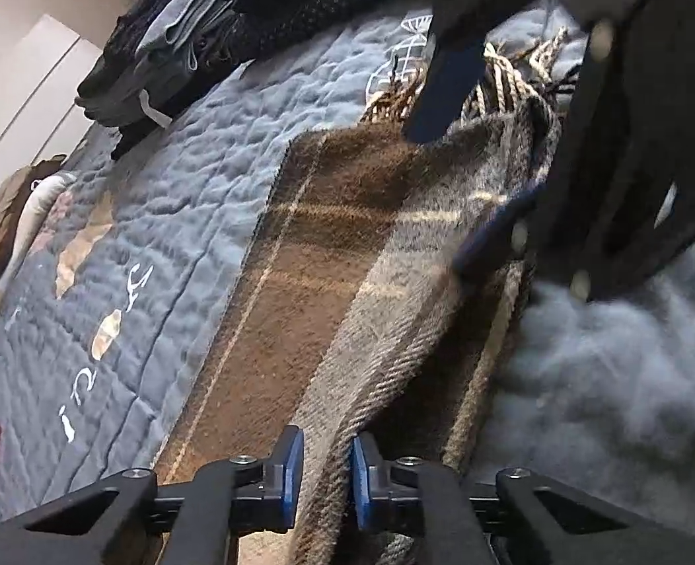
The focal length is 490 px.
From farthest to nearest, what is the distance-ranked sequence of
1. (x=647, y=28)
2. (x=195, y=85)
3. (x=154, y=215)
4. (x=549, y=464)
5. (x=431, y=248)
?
(x=195, y=85) > (x=154, y=215) > (x=431, y=248) > (x=549, y=464) > (x=647, y=28)

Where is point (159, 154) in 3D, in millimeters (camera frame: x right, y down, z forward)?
(-281, -196, 695)

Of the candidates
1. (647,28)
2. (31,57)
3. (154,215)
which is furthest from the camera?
(31,57)

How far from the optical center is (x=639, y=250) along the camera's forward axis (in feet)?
0.321

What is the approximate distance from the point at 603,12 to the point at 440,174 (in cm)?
14.3

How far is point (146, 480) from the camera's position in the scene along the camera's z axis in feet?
0.296

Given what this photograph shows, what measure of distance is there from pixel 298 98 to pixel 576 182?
0.384m

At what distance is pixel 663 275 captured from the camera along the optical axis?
6.30 inches

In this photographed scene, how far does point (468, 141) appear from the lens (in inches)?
9.18

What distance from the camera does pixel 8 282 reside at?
47.14 inches

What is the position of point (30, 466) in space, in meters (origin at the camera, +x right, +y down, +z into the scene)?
(-0.367, 0.206, 0.458)

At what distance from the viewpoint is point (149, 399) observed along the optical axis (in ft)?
1.135

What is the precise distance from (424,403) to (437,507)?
3.86 inches

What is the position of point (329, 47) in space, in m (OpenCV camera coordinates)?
(-0.017, -0.242, 0.470)

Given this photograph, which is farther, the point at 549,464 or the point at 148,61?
the point at 148,61

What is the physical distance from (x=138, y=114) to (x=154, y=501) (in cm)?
85.7

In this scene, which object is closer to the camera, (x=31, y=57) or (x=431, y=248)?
(x=431, y=248)

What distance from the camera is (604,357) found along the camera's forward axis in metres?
0.159

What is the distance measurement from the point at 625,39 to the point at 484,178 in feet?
0.413

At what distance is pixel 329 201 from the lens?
0.886ft

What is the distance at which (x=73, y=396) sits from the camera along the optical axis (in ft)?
1.511

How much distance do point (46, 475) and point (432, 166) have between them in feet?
1.512

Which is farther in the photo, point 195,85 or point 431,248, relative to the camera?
point 195,85
